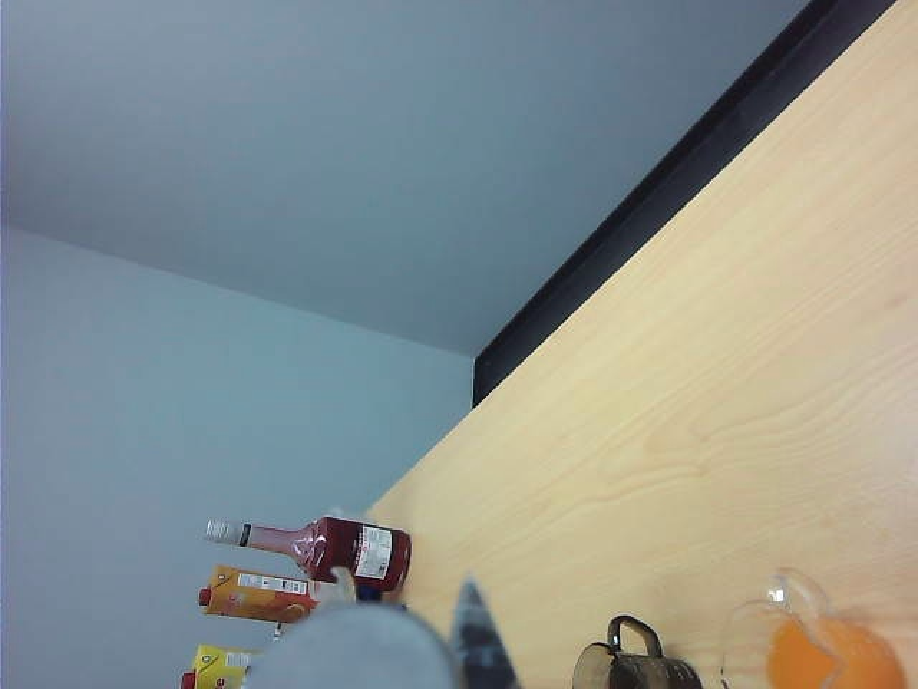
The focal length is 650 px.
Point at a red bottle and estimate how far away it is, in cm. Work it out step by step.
Position in the image: (370, 551)
Edges: (206, 529), (409, 562)
Apparent size = sqrt((409 - 206)**2 + (562 - 529)**2) = 206 px
Actual size ~ 28.3 cm
Distance from the camera = focal length * actual size / apparent size = 650 * 28.3 / 206 = 89.3 cm
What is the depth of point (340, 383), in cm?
234.0
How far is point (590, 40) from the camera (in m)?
1.583
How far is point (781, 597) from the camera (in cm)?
32.0
